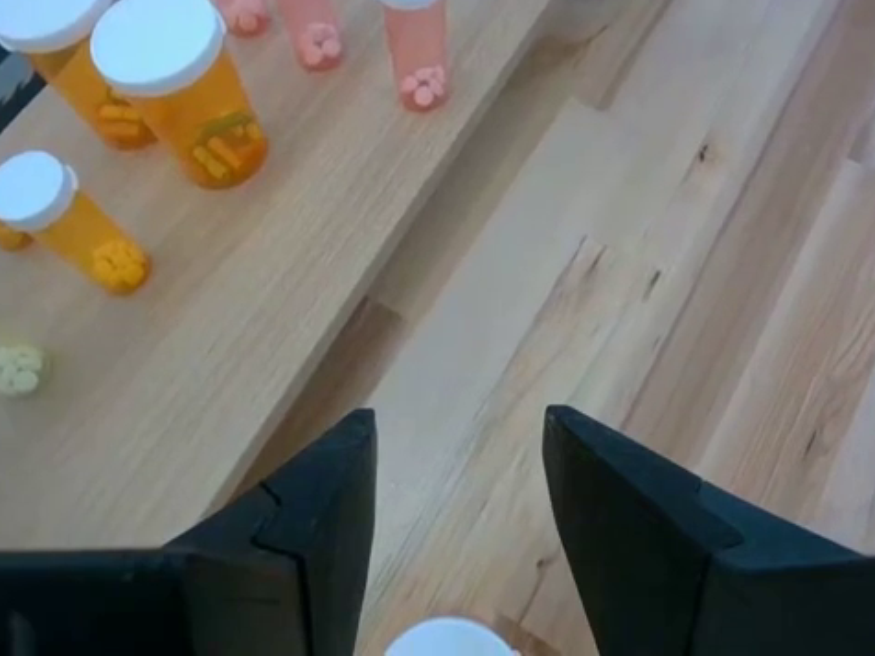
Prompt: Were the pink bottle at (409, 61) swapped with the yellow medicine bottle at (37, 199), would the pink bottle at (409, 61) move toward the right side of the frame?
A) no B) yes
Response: A

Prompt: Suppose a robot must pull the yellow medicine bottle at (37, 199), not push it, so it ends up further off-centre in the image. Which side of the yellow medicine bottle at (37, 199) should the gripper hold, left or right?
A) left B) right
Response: A

